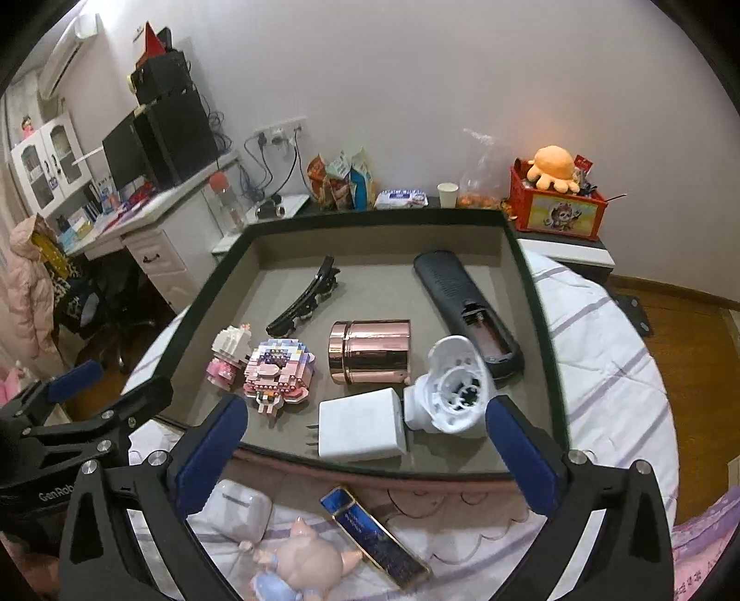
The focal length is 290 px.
- Give the depth of the white charger near (x=361, y=430) relative to the camera.
A) 0.157m B) 0.072m C) 0.033m D) 0.015m
- A
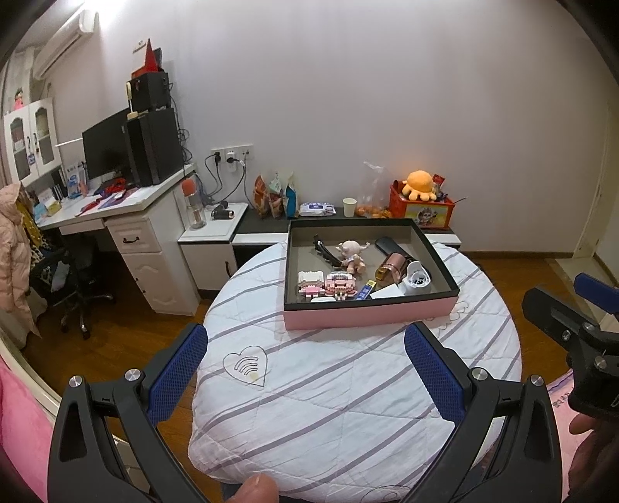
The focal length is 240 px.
- Give the depth of the white desk near (x=115, y=216) relative to the camera.
A) 0.840m B) 0.599m C) 0.428m D) 1.178m
- A
